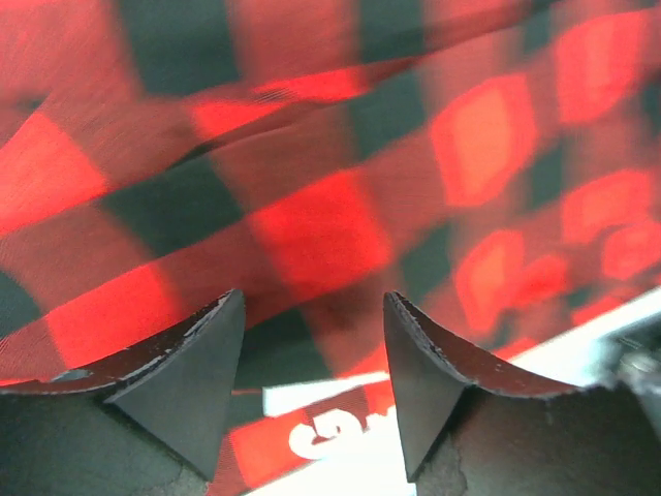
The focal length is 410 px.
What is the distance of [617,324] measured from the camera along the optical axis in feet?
0.939

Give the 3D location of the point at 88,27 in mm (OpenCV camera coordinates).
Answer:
(-67, -63, 112)

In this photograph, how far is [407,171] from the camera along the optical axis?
0.535 feet

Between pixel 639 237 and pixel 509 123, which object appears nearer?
pixel 509 123

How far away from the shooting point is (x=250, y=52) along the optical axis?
0.128m

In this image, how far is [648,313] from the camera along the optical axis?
11.55 inches

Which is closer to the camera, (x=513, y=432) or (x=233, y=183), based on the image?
(x=513, y=432)

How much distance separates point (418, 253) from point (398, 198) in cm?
3.0

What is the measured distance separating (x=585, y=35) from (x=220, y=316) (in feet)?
0.607

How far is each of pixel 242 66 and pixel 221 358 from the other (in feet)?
0.298

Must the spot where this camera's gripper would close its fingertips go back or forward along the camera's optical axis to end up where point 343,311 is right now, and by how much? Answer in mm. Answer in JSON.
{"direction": "forward", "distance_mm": 34}

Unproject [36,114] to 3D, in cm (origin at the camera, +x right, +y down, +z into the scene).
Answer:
(-8.5, -4.0, 11.6)

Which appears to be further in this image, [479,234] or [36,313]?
[479,234]

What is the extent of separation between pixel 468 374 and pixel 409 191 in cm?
10.5

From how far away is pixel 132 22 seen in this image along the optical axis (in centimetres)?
11.5

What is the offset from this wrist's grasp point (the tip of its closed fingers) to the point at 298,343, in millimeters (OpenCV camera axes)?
(-8, 24, 34)

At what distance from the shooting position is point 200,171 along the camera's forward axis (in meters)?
0.137

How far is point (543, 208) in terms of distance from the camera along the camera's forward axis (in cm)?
20.3

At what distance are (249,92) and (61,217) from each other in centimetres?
7.3

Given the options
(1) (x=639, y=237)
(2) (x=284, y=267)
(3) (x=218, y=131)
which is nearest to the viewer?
(3) (x=218, y=131)

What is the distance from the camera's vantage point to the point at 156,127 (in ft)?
0.420

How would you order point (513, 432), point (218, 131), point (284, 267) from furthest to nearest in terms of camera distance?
1. point (284, 267)
2. point (218, 131)
3. point (513, 432)

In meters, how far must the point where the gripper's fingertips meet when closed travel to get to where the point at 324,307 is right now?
0.031

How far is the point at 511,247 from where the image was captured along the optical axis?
0.205 metres

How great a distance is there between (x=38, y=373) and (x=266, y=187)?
10.7 cm

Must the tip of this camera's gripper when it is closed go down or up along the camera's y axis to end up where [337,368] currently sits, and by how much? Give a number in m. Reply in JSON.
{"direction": "down", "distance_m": 0.040}

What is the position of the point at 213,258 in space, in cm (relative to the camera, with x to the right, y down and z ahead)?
(-4.3, 0.2, 15.2)
